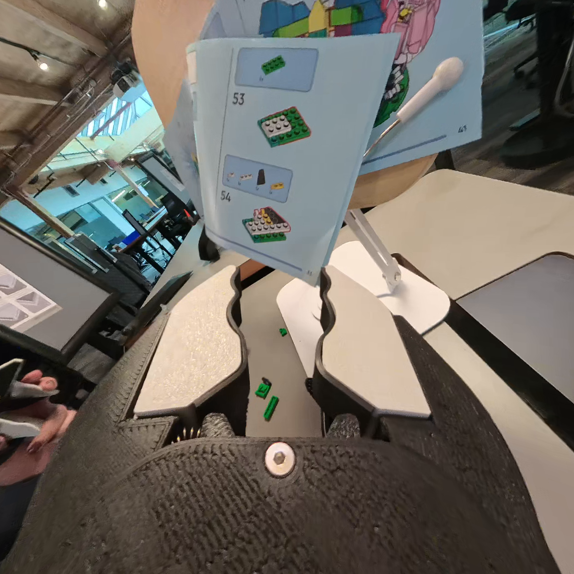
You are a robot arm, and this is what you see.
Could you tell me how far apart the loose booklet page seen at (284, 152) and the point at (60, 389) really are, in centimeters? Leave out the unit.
228.9
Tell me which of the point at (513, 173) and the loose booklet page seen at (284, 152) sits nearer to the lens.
loose booklet page seen at (284, 152)
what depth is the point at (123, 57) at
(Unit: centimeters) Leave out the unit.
447.1
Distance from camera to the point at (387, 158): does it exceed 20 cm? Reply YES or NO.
NO
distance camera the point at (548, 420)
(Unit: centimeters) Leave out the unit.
16.3
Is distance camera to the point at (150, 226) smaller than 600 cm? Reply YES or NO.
YES
